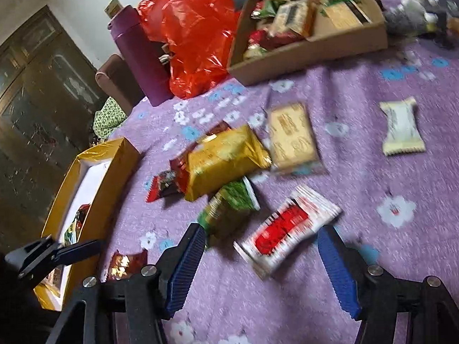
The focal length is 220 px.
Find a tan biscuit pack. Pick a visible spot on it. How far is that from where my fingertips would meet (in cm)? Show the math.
Where the fingertips would meet: pixel (261, 230), depth ≈ 12.9 cm
Tan biscuit pack: pixel (291, 136), depth ≈ 18.6 cm
Ahead = object depth - fingertip depth = 18.6 - 12.9 = 5.7 cm
Right of the fingertips ≈ 2.7 cm
Down from the fingertips ≈ -6.6 cm
Distance = √(ahead² + right² + down²) = √(5.7² + 2.7² + (-6.6)²) = 9.1 cm
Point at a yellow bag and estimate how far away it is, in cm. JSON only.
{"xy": [224, 163], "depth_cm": 18.0}
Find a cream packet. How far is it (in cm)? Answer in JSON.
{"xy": [402, 126], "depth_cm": 14.0}
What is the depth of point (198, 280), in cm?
15.4
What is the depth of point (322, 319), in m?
0.105
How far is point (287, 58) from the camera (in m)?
0.225
